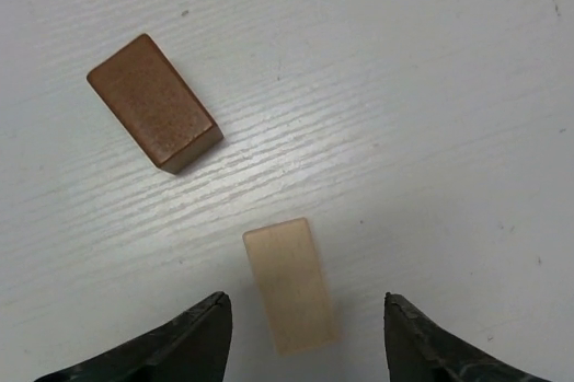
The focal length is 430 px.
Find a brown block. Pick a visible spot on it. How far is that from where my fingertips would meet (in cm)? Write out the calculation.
Where the fingertips would meet: at (305, 303), depth ≈ 14.9 cm
Brown block: at (136, 81), depth ≈ 16.4 cm
Forward = object depth − fingertip depth = 16.4 − 14.9 = 1.5 cm
Right of the fingertips ≈ -6.6 cm
Down from the fingertips ≈ -8.4 cm
Straight-line distance = √(forward² + right² + down²) = √(1.5² + (-6.6)² + (-8.4)²) = 10.8 cm
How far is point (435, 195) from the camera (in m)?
0.21
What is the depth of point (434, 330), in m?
0.11
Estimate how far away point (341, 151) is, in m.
0.20
